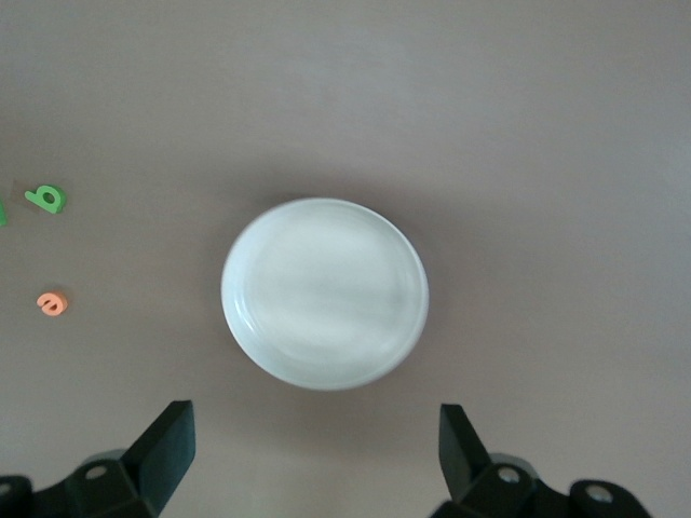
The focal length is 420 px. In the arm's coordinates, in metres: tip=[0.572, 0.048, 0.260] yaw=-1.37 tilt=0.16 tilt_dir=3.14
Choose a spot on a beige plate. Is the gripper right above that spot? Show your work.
Beige plate: pixel (324, 294)
Spot straight below the gripper: (342, 251)
Gap right in the image ≈ -0.019 m
Gap up in the image ≈ -0.045 m
Image right, in the arm's axes = (cos(yaw), sin(yaw)) = (cos(-1.37), sin(-1.37)) = (0.199, -0.980)
Image up, in the arm's axes = (-sin(yaw), cos(yaw)) = (0.980, 0.199)
Move = gap right × image right + gap up × image up = -0.019 × (0.199, -0.980) + (-0.045) × (0.980, 0.199) = (-0.048, 0.010) m
Goal = tip + move = (0.572, 0.048) + (-0.048, 0.010) = (0.524, 0.058) m
Length of the move = √((-0.048)² + 0.010²) = 0.049 m
Lined up (within 0.02 m)? 0.049 ≥ 0.02, so no
